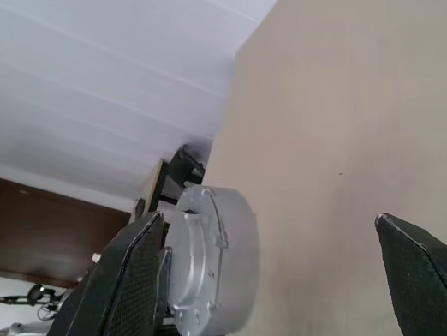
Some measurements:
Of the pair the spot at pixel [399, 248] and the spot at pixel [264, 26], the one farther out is the spot at pixel [264, 26].
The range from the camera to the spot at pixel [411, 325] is 8 centimeters.
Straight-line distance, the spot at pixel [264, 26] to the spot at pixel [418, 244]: 65 centimeters.
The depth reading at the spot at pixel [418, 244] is 8 centimeters.
